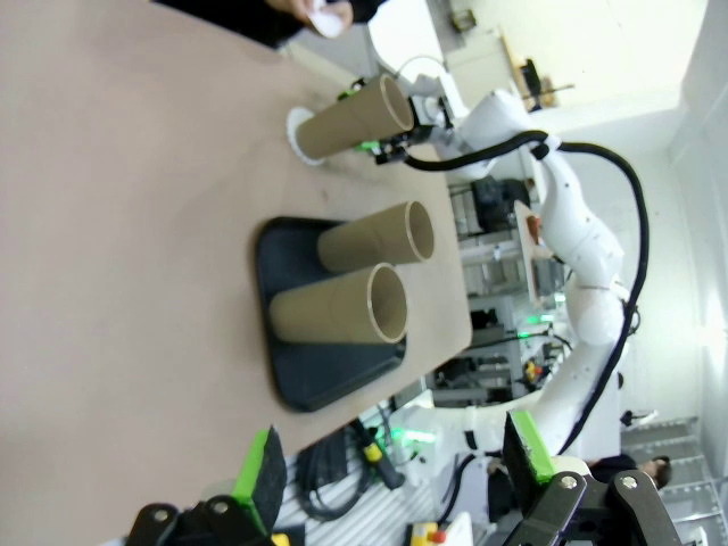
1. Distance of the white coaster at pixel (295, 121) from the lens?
611 millimeters
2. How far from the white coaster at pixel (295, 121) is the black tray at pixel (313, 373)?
382 millimeters
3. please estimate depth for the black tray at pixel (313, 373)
560 millimeters
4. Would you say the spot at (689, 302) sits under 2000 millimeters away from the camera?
No
